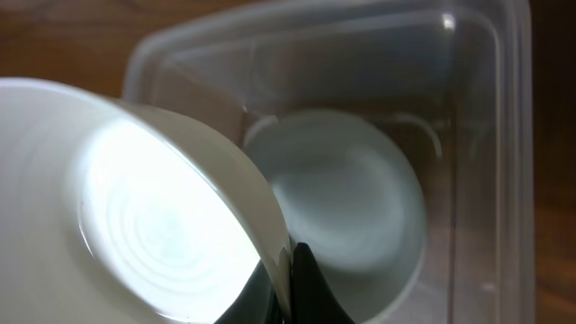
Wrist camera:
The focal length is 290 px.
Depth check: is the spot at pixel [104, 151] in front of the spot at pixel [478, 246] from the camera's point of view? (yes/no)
Yes

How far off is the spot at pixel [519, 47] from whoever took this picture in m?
About 0.167 m

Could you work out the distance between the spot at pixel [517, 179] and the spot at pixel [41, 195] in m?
About 0.233 m

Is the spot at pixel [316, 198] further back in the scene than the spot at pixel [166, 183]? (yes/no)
Yes

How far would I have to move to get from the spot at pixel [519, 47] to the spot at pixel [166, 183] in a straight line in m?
About 0.204 m

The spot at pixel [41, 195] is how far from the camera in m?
About 0.119 m

